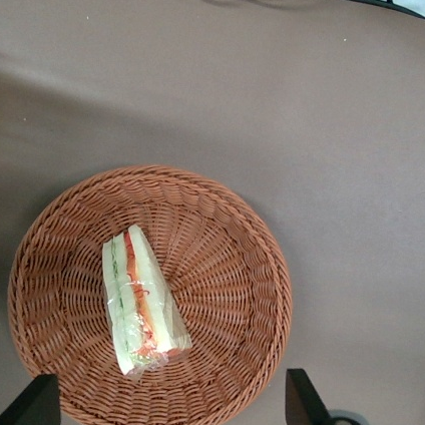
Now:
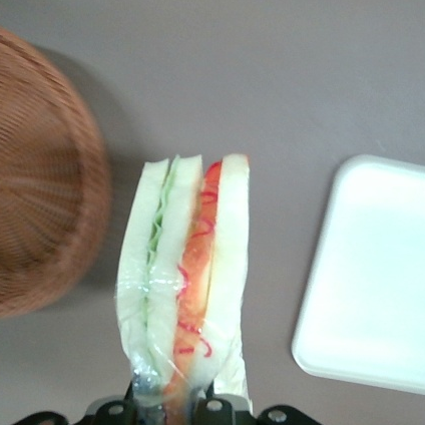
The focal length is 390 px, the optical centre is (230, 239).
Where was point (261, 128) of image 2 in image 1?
[407, 264]
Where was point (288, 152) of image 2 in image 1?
out of view
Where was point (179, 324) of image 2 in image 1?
out of view
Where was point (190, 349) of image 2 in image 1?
out of view
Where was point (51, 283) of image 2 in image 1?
[217, 406]
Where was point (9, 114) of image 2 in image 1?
[189, 244]
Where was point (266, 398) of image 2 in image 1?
out of view
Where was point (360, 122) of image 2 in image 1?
out of view
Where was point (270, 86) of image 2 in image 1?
[418, 229]
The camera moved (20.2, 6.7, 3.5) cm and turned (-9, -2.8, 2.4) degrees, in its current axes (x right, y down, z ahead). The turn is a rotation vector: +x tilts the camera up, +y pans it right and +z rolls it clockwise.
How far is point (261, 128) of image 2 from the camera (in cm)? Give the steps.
In image 1: (407, 264)
Lens distortion: small
Without the rotation = (407, 264) rotated by (9, 2.8, -2.4) degrees = (431, 194)
Parallax in x = 431 - 261 = 170 px
Pixels from centre = 431 - 230 = 201 px
Depth = (focal length · move right - pixels from centre · move ahead) / parallax = (390 · 20.2 - 201 · 3.5) / 170 = (7878 - 703.5) / 170 = 7174.5 / 170 = 42.2 cm
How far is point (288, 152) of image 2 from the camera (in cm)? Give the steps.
In image 1: out of view, so can't triangulate
Depth by eye ≈ 42.3 cm
